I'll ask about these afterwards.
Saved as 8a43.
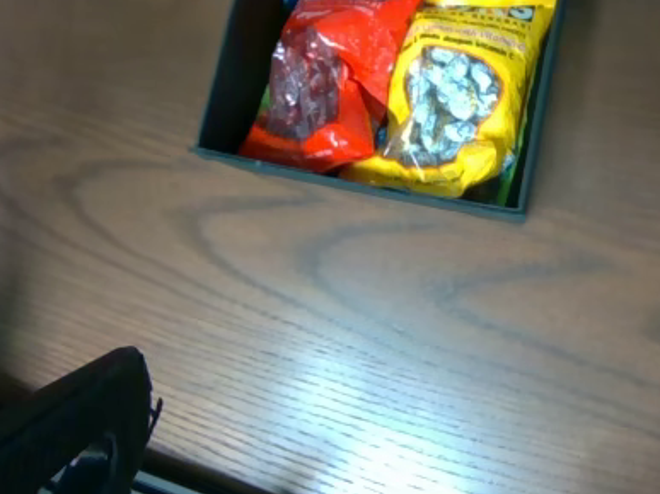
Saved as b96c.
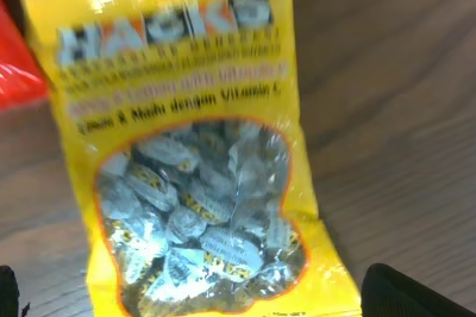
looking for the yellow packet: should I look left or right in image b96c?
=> left
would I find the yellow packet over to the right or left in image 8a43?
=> right
